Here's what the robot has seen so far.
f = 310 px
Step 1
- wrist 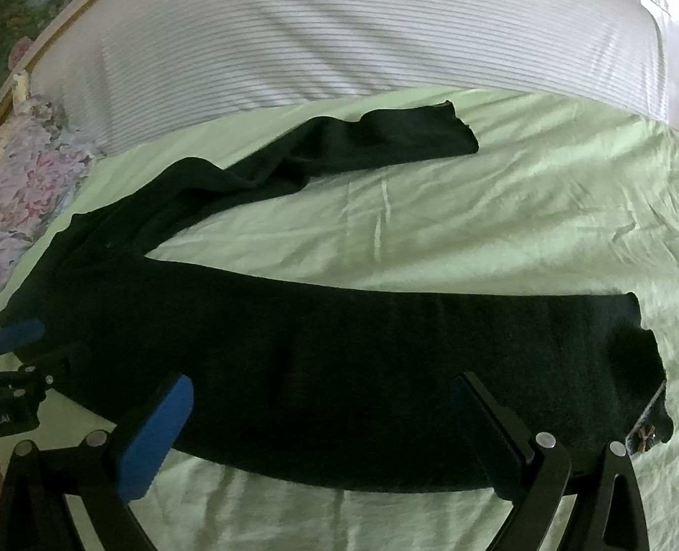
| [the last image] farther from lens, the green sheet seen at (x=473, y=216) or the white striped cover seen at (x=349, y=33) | white striped cover |
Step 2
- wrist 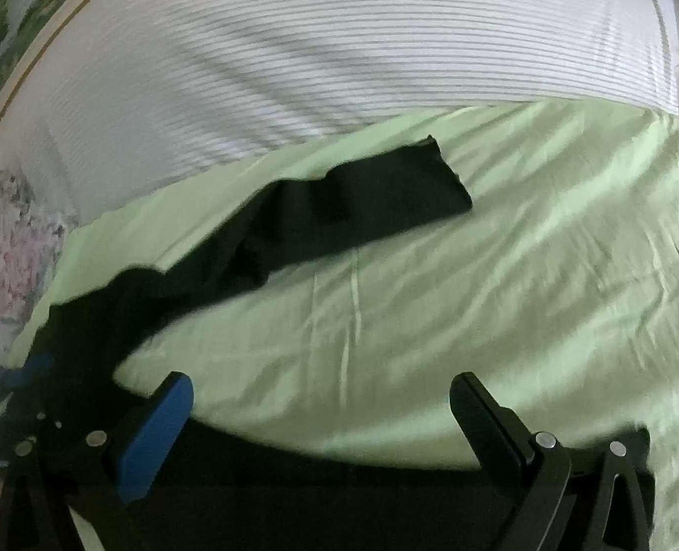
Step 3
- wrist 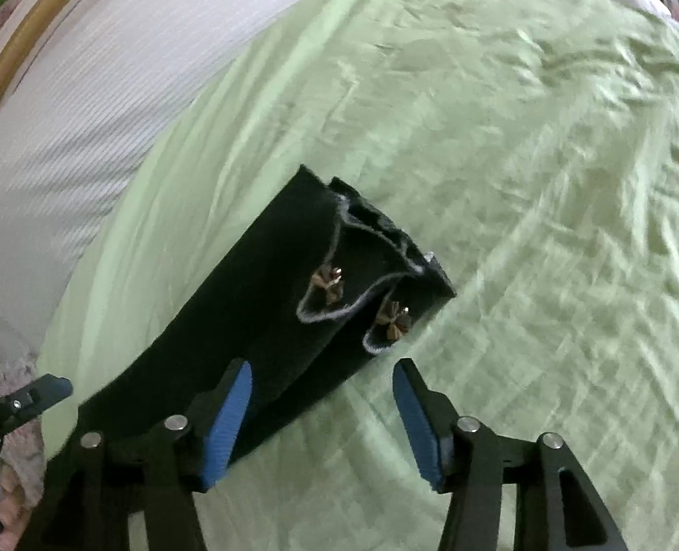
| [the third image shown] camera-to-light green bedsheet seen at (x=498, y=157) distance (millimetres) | 162 |
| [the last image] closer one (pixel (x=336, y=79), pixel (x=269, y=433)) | pixel (x=269, y=433) |
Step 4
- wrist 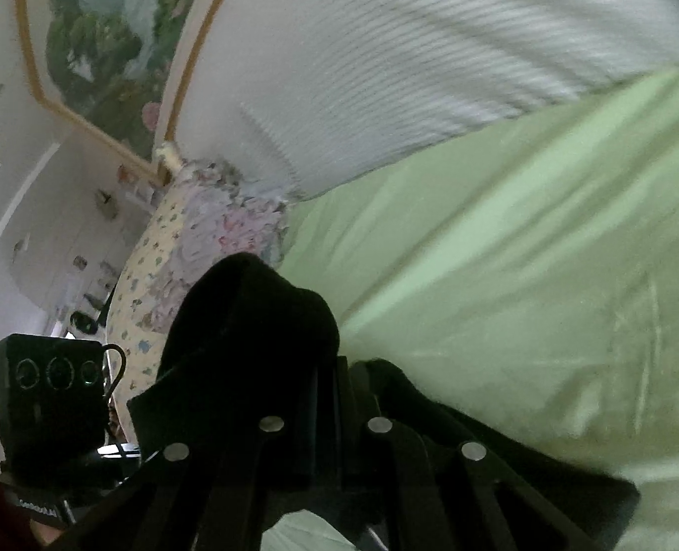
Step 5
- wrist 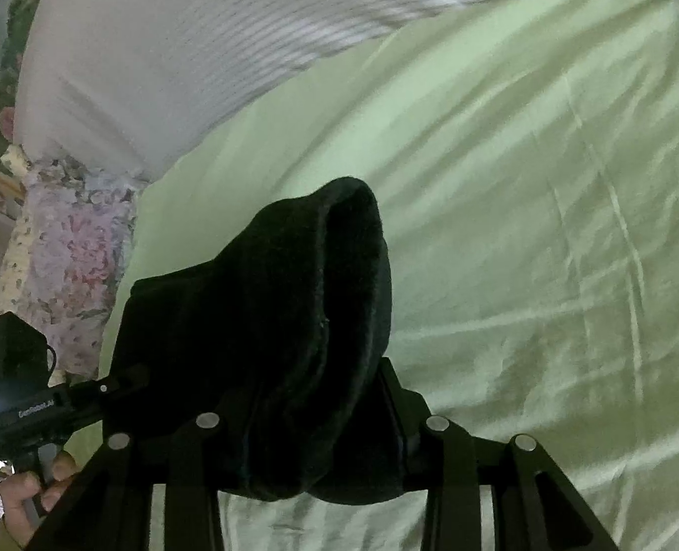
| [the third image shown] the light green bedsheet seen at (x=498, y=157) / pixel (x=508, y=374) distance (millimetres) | 127 |
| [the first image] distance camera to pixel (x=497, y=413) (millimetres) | 83 |
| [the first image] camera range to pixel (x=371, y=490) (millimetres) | 155 |
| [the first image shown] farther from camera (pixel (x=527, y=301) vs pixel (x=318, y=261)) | pixel (x=318, y=261) |
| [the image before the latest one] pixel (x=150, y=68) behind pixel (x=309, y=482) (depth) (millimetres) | 606 |
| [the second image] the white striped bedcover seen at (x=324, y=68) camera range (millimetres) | 346 |
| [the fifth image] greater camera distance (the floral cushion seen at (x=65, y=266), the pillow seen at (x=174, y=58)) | floral cushion |
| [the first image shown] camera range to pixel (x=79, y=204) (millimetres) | 420 |
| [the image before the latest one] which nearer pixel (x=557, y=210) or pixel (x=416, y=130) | pixel (x=557, y=210) |
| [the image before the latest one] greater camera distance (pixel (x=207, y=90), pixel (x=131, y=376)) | pixel (x=131, y=376) |
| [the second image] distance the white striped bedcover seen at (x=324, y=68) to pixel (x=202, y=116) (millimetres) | 189 |
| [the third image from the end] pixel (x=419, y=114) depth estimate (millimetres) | 206 |
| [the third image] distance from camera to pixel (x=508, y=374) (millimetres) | 120 |
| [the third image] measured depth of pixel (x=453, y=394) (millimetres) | 131 |
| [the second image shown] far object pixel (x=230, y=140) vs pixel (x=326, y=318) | pixel (x=230, y=140) |
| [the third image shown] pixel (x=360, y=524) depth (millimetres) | 125 |
